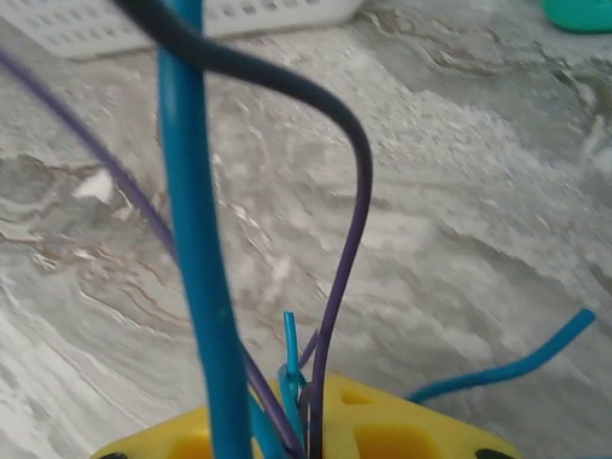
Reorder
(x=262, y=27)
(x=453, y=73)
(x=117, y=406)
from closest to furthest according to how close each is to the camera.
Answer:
(x=117, y=406), (x=453, y=73), (x=262, y=27)

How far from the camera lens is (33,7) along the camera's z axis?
0.23 meters

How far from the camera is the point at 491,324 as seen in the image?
124 mm

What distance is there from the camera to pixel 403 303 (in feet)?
0.44

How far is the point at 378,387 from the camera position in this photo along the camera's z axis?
0.401 ft

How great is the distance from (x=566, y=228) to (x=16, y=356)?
0.597 feet

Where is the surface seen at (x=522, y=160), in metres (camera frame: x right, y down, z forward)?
(0.069, -0.022, 0.151)

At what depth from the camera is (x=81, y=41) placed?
259 millimetres

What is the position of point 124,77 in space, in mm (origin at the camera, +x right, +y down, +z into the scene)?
(-100, -84, 256)

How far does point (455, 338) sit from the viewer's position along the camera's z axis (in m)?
0.12

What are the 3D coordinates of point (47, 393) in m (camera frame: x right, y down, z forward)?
(-0.083, 0.053, 0.149)

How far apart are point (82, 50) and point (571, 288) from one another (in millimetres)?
271

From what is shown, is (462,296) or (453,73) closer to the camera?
(462,296)

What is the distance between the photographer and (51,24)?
0.25 m

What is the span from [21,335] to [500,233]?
0.17 meters

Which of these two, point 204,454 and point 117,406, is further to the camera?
point 117,406

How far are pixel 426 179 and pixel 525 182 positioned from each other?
1.18 inches

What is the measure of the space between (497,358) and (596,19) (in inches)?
5.04

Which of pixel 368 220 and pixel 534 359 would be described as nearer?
pixel 534 359

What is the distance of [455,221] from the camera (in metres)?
0.14

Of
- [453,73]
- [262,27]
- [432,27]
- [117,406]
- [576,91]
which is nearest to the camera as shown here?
[117,406]

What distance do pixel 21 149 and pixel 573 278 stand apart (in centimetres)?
25.6

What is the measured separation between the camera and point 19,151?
24.2 centimetres
